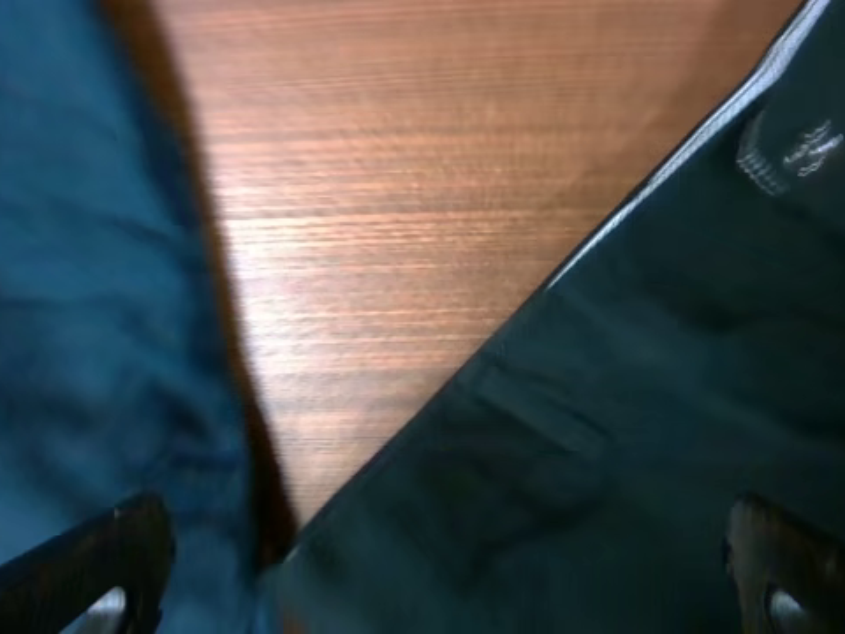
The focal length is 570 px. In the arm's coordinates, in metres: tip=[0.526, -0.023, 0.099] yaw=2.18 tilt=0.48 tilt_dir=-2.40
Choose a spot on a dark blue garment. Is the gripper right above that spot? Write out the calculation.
Dark blue garment: at (67, 407)
Where the gripper would land: (469, 423)
Gap right in the picture ~ -0.112 m
Gap up in the picture ~ 0.009 m
Picture right, in the arm's axes = (cos(yaw), sin(yaw)) = (cos(2.18), sin(2.18)) = (-0.572, 0.820)
Picture up, in the arm's axes = (-sin(yaw), cos(yaw)) = (-0.820, -0.572)
Move = gap right * picture right + gap up * picture up = -0.112 * (-0.572, 0.820) + 0.009 * (-0.820, -0.572) = (0.057, -0.097) m
Goal = tip + move = (0.526, -0.023) + (0.057, -0.097) = (0.583, -0.120) m
Length of the move = sqrt(0.057**2 + (-0.097)**2) = 0.113 m
Lined up (within 0.02 m)? 0.113 >= 0.02, so no
